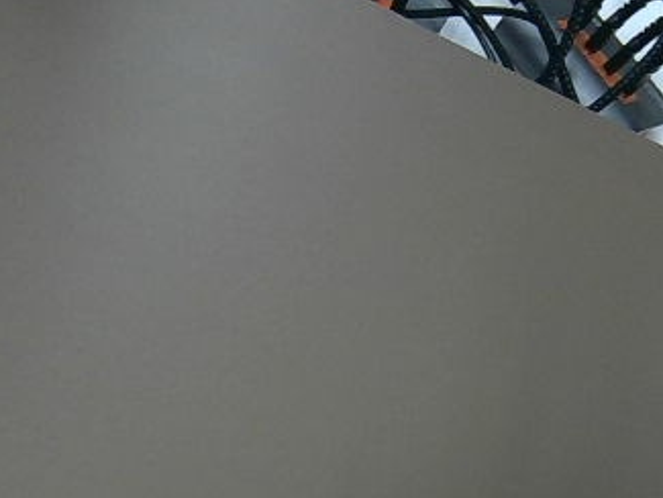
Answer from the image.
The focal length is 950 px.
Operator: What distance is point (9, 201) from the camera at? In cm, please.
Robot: That's 31.0 centimetres.
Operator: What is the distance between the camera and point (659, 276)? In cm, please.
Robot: I'd say 36.6 centimetres.
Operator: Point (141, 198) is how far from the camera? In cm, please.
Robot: It's about 32.2 centimetres away.
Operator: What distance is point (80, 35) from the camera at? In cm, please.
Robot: About 34.2 centimetres from the camera.
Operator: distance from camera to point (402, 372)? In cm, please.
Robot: Approximately 32.0 centimetres.
